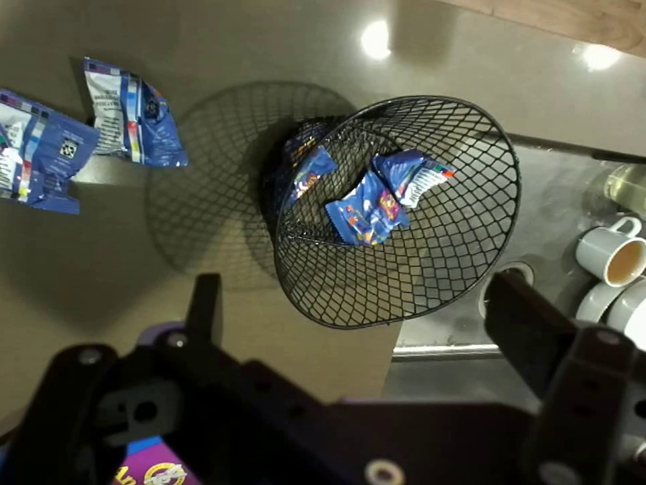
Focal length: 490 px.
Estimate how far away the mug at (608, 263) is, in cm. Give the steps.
Real size ~ 8.5 cm
Edge pixels: (602, 282), (620, 232)
Apparent size = sqrt((620 - 602)**2 + (282 - 232)**2) = 53 px
Depth = focal length * real size / apparent size = 490 * 8.5 / 53 = 78.6 cm
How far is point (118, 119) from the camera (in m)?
0.349
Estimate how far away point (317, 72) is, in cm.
39.9
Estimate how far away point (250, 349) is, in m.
0.489
